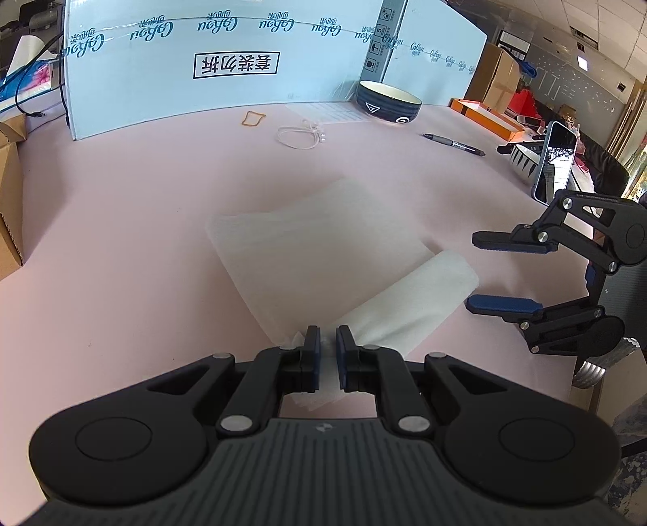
Operator: What's the distance from my viewpoint to the point at (x=173, y=154)? (Unit: centimetres) Digits only.
Robot: 27.3
Operator: Which is nearer to us in this shot, the point at (x=243, y=464) or the point at (x=530, y=339)?
Robot: point at (x=243, y=464)
Operator: From the camera, how far is the point at (x=70, y=294)? (Unit: centimetres) Digits only.
Robot: 14.3
Operator: Quick one: the point at (x=430, y=124) nearer the lens than the point at (x=120, y=317)? Return a boolean.
Robot: false
Operator: depth from camera for the point at (x=452, y=234)
(Unit: centimetres) Digits only.
Robot: 27.7
Operator: How much distance lies between the point at (x=530, y=339) and the point at (x=173, y=154), point to point? (Unit: centimetres) Digits only.
Robot: 37.3
Operator: How far is the point at (x=430, y=124) away from the point at (x=120, y=317)? (Unit: centimetres) Digits only.
Robot: 61.3
